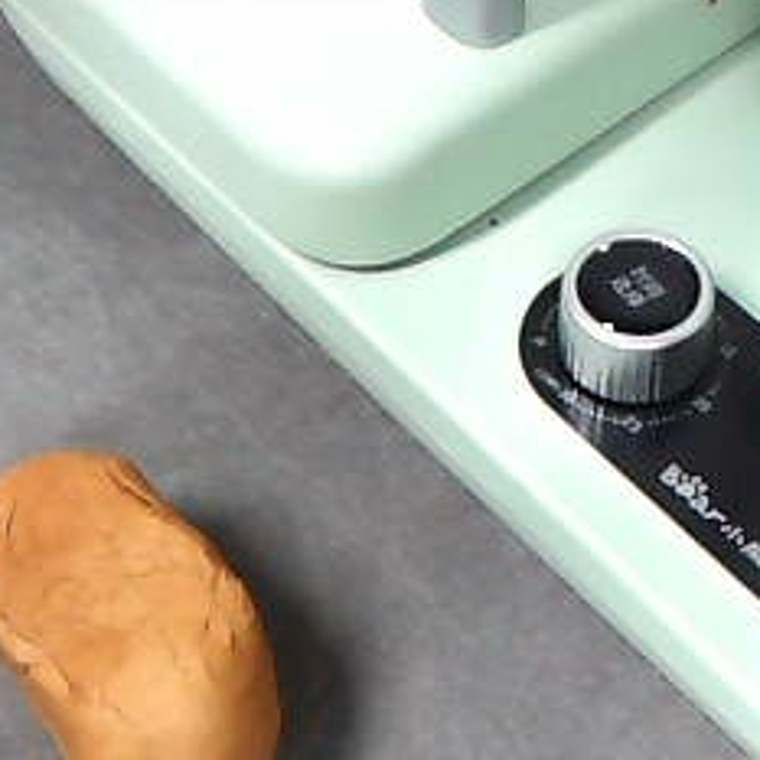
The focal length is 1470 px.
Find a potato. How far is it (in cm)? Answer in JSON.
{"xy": [115, 608], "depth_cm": 30.7}
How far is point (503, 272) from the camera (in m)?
0.339
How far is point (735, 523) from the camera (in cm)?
30.6
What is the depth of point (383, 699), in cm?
34.6
